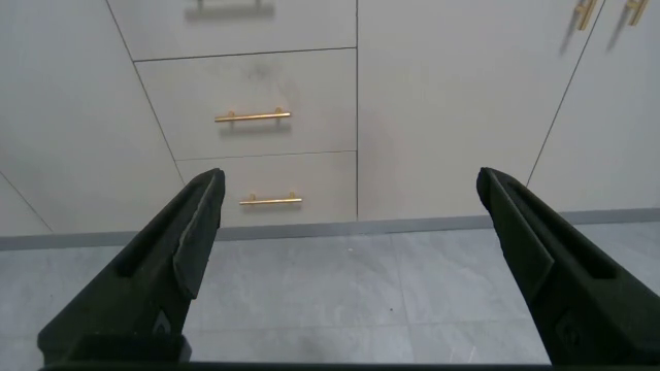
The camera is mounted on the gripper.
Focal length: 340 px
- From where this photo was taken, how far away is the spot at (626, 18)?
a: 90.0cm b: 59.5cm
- b: 59.5cm
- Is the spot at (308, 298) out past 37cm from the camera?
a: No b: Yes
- b: Yes
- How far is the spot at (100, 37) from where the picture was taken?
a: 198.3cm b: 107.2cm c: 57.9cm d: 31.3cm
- c: 57.9cm
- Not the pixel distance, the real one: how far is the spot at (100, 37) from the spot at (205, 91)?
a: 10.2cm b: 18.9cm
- b: 18.9cm
